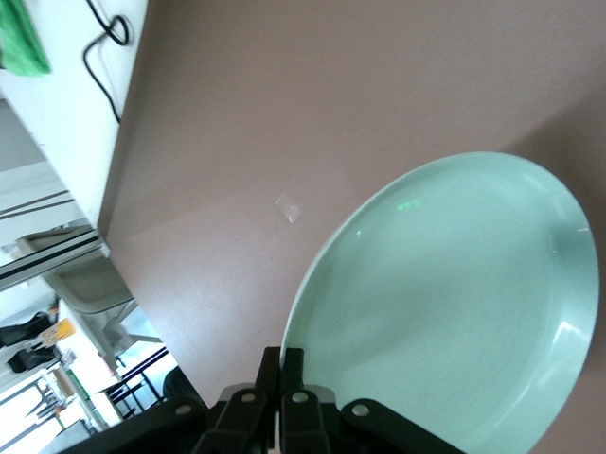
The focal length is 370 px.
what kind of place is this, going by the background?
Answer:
It looks like an indoor lab or workspace with desks and equipment.
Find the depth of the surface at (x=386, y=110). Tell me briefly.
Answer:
It's about 272 millimetres away.
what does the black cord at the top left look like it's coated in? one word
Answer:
Plastic
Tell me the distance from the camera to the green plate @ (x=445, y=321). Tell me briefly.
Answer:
178 millimetres from the camera.
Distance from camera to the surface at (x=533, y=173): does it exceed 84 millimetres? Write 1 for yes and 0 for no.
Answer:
1
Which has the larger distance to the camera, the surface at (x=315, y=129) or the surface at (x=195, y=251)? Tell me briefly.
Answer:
The surface at (x=195, y=251) is deeper.
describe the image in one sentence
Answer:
A tilted wrist-camera view shows a black gripper next to a pale green plate on a plain brownish surface, with a green cloth, a black cable and a cluttered room at the left.
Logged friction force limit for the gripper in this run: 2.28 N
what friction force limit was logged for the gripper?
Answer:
The logged limit is 2.28 N.
